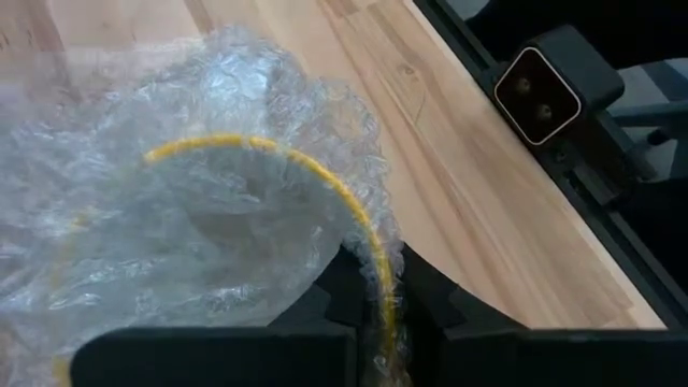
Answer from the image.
pixel x=407, y=32 z distance from camera: 240 mm
measured distance pixel x=105, y=296 to pixel x=659, y=198: 259 mm
pixel x=62, y=33 depth (from camera): 250 mm
viewer distance to pixel x=488, y=229: 197 mm
pixel x=267, y=200-to-pixel x=659, y=198 depth gap: 75 mm
depth of pixel x=105, y=296: 116 mm
